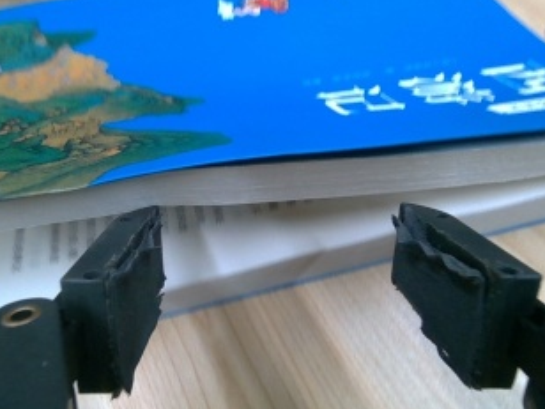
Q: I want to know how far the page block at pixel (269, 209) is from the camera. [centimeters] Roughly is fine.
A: around 14 centimeters
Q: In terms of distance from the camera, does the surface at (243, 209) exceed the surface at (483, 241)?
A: yes
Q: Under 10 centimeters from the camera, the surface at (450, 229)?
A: yes
